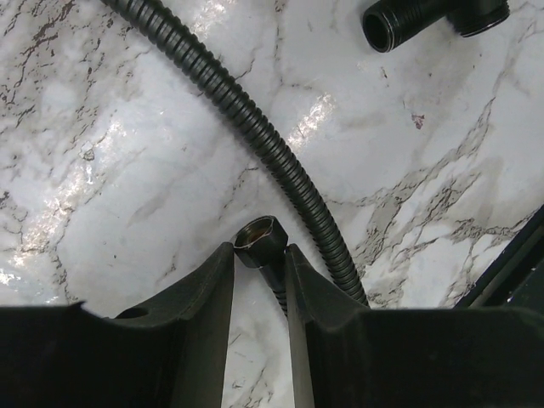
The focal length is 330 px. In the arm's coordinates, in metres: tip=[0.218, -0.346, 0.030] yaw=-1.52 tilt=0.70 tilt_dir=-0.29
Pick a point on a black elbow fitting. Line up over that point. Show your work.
Black elbow fitting: pixel (392, 21)
Spot straight below the gripper: (260, 250)
Error right in the picture ≈ 0.055 m
Error up in the picture ≈ 0.096 m
Picture right, in the arm's axes = (cos(yaw), sin(yaw)) = (cos(-1.52), sin(-1.52)) = (0.051, -0.999)
Picture up, in the arm's axes = (-sin(yaw), cos(yaw)) = (0.999, 0.051)
Move = error right * picture right + error up * picture up = 0.055 * (0.051, -0.999) + 0.096 * (0.999, 0.051) = (0.099, -0.050) m
Target = tip + move = (0.218, -0.346) + (0.099, -0.050) = (0.317, -0.396) m
Distance to move = sqrt(0.099^2 + (-0.050)^2) = 0.111 m
Lined up before the move (within 0.02 m)? 0.111 >= 0.02, so no
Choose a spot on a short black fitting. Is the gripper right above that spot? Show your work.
Short black fitting: pixel (261, 241)
Spot straight below the gripper: (260, 250)
Error right in the picture ≈ -0.001 m
Error up in the picture ≈ 0.006 m
Picture right, in the arm's axes = (cos(yaw), sin(yaw)) = (cos(-1.52), sin(-1.52)) = (0.051, -0.999)
Picture up, in the arm's axes = (-sin(yaw), cos(yaw)) = (0.999, 0.051)
Move = error right * picture right + error up * picture up = -0.001 * (0.051, -0.999) + 0.006 * (0.999, 0.051) = (0.006, 0.001) m
Target = tip + move = (0.218, -0.346) + (0.006, 0.001) = (0.224, -0.345) m
Distance to move = sqrt(0.006^2 + 0.001^2) = 0.006 m
Lined up (within 0.02 m)? 0.006 < 0.02, so yes
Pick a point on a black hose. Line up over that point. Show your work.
Black hose: pixel (150, 16)
Spot straight below the gripper: (260, 250)
Error right in the picture ≈ -0.040 m
Error up in the picture ≈ 0.092 m
Picture right, in the arm's axes = (cos(yaw), sin(yaw)) = (cos(-1.52), sin(-1.52)) = (0.051, -0.999)
Picture up, in the arm's axes = (-sin(yaw), cos(yaw)) = (0.999, 0.051)
Move = error right * picture right + error up * picture up = -0.040 * (0.051, -0.999) + 0.092 * (0.999, 0.051) = (0.090, 0.045) m
Target = tip + move = (0.218, -0.346) + (0.090, 0.045) = (0.308, -0.301) m
Distance to move = sqrt(0.090^2 + 0.045^2) = 0.101 m
Lined up before the move (within 0.02 m)? 0.101 >= 0.02, so no
